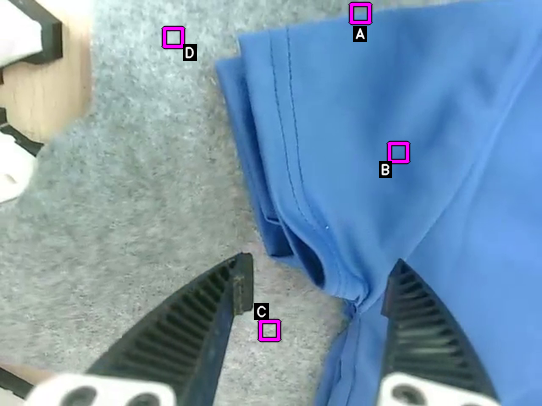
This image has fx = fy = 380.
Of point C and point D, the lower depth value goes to point D.
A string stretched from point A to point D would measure 2.7 inches.
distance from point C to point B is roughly 4.7 inches
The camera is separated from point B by 5.7 inches.
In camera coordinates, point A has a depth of 5.4 inches.
